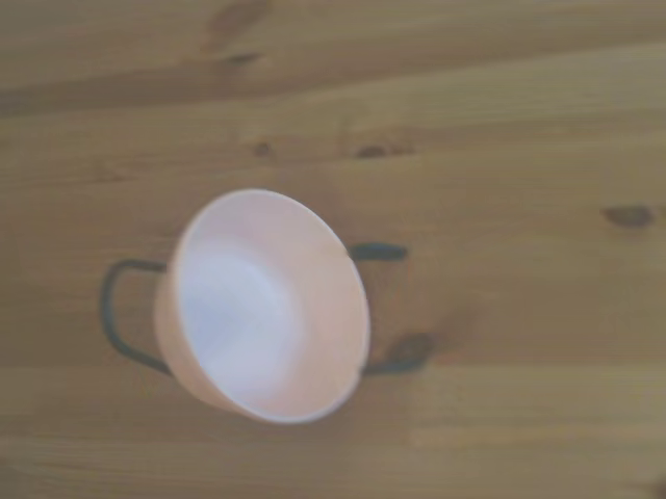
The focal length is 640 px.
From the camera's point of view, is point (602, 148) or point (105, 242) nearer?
point (602, 148)

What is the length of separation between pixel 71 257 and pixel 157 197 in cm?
7.5

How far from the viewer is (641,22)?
1.238ft

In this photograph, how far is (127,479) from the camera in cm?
40.1

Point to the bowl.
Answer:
(264,307)

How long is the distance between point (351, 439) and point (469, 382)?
0.075m

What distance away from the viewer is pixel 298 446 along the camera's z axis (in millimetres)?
375

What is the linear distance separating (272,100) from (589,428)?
282 millimetres

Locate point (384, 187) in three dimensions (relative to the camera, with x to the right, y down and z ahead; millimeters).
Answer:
(33, -41, 398)

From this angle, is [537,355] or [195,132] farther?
[195,132]

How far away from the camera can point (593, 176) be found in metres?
0.364

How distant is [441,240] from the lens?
38.0cm

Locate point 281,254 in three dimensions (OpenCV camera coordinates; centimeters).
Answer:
(-2.9, 0.1, 37.9)

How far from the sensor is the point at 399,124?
406mm

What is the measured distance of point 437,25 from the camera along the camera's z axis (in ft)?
1.365

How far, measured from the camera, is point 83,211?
46.1 centimetres

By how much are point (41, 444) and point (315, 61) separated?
12.36 inches
